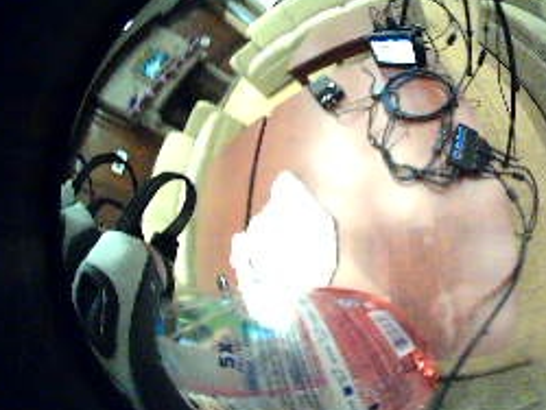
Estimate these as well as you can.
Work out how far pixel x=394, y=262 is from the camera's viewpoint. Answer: Roughly 0.205 meters.
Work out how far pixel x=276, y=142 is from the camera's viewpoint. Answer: Roughly 0.550 meters.
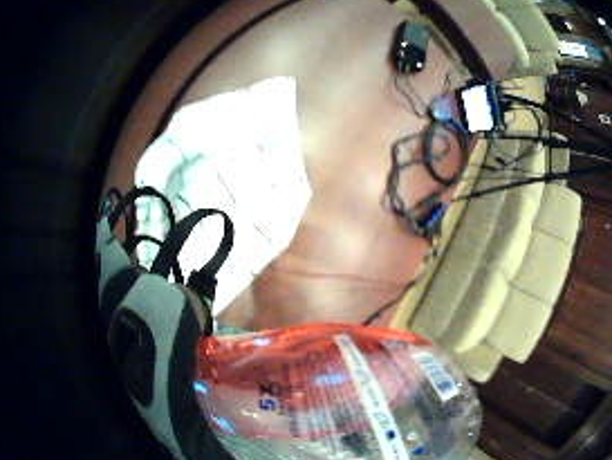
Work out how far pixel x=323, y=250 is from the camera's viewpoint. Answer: Roughly 0.303 meters.
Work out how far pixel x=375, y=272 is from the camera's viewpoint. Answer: Roughly 0.326 meters.
